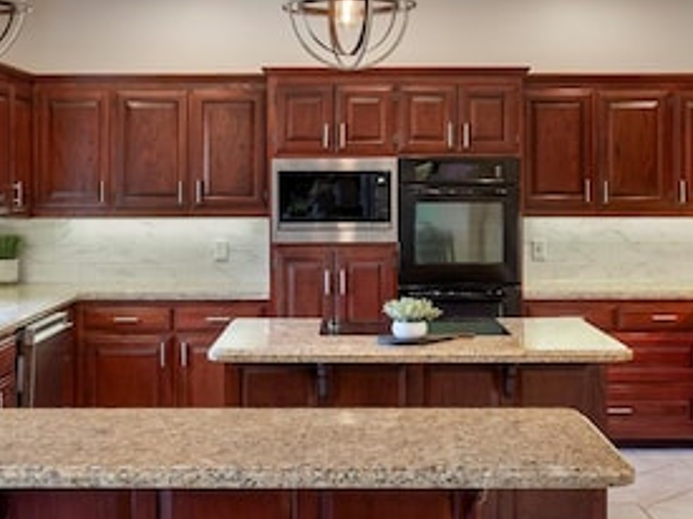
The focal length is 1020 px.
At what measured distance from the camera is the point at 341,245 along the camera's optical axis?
5.97 metres

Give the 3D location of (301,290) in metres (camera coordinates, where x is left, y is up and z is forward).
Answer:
(0.26, -0.18, 5.98)

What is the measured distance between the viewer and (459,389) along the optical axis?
13.5ft

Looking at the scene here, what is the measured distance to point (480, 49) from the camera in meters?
6.41

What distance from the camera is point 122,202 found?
630 cm

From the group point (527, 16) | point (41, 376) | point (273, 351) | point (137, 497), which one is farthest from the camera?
point (527, 16)

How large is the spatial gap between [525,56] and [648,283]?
1635 mm

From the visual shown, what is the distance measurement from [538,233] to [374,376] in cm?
283

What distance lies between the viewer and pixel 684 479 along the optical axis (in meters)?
5.51

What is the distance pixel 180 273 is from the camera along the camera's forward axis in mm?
6617

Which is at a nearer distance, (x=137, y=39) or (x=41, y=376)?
(x=41, y=376)

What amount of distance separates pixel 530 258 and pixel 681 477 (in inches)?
66.3

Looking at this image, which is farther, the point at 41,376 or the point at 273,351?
the point at 41,376

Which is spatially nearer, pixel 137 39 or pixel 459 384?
pixel 459 384

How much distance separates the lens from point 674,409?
6.07m

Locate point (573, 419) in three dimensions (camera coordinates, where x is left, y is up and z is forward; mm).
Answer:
(-594, -416, 2708)

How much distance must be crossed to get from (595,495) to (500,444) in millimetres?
2048

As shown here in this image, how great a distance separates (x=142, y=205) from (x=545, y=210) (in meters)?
2.47

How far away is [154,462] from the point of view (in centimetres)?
223

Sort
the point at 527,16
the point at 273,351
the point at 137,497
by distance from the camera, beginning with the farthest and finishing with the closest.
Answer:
the point at 527,16 → the point at 273,351 → the point at 137,497

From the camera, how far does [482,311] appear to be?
5917mm

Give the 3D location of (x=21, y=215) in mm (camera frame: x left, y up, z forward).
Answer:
(1931, 267, 6103)

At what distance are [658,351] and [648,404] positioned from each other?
1.04 ft
